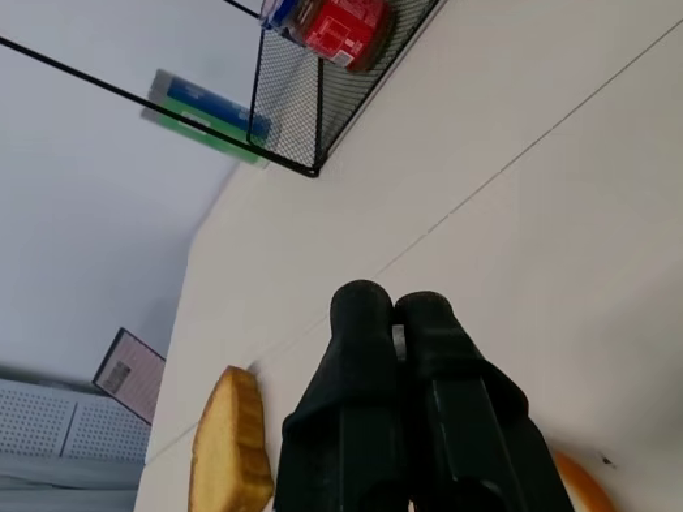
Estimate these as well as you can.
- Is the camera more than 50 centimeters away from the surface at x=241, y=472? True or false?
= false
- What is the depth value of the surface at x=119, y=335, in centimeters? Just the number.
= 105.6
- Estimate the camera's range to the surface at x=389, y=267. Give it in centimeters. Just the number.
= 28.3
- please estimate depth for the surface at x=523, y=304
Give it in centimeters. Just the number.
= 18.8
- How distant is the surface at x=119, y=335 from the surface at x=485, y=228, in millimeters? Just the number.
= 1001
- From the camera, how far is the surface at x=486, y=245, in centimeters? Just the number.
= 21.8
